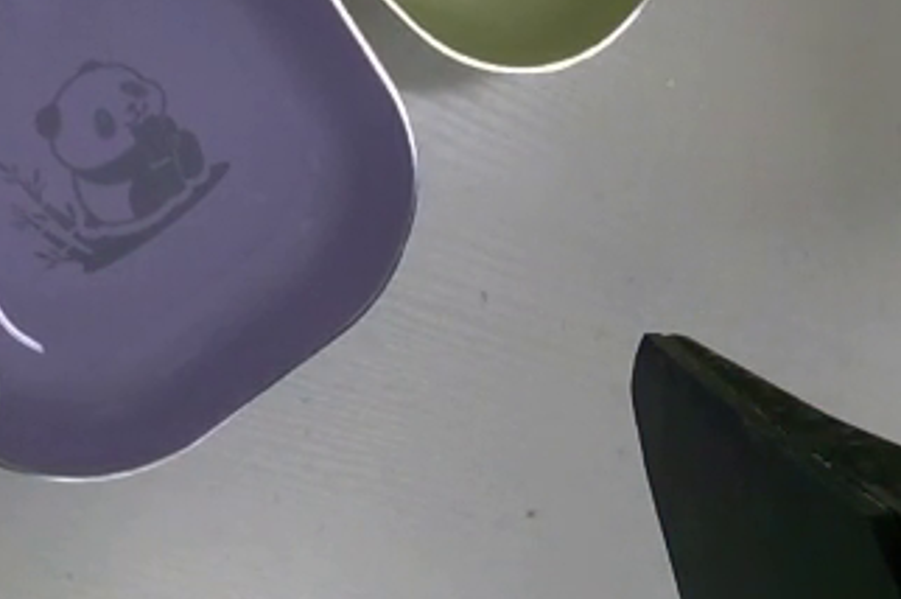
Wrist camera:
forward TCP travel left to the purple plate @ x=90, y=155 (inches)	4.9
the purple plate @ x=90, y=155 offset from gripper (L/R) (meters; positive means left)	0.064
